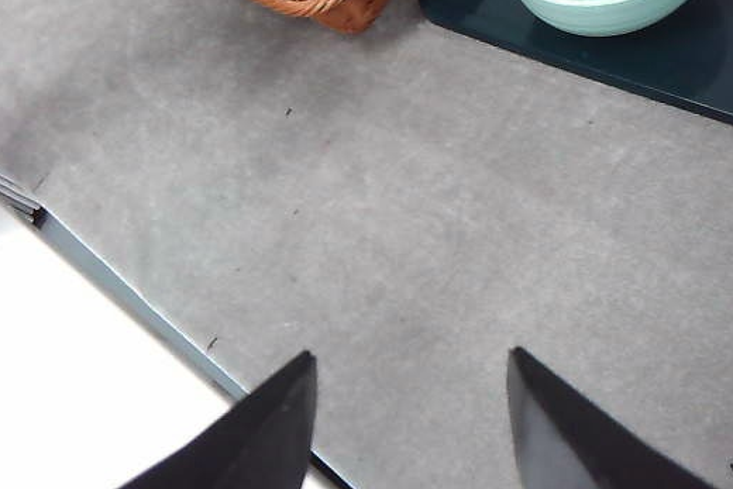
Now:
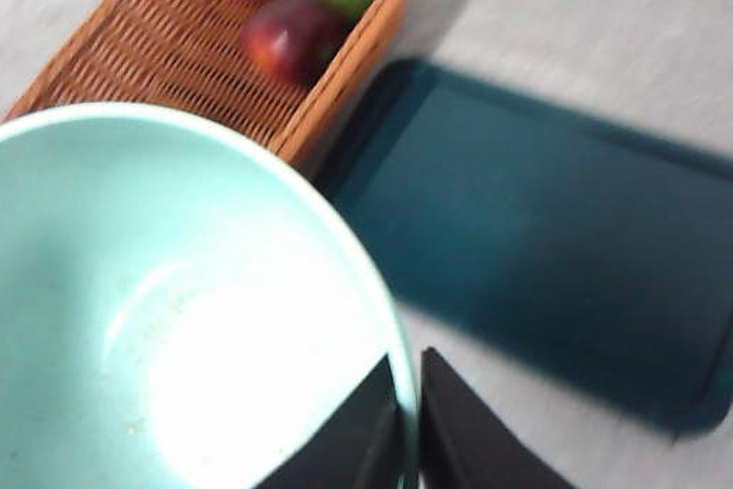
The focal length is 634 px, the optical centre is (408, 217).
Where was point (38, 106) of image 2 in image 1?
out of view
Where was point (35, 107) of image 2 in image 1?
out of view
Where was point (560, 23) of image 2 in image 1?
out of view
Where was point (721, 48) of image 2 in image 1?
out of view
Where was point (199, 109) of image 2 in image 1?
out of view
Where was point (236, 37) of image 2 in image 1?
out of view
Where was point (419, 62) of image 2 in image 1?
out of view
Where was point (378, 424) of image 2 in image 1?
on the gripper
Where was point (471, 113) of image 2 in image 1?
out of view
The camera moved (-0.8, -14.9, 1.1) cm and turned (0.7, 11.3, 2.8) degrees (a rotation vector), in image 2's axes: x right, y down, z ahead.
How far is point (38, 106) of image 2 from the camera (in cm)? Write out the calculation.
In image 1: out of view, so can't triangulate
Depth by eye ≈ 41.5 cm
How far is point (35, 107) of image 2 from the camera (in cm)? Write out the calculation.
In image 1: out of view, so can't triangulate
Depth by eye ≈ 41.4 cm
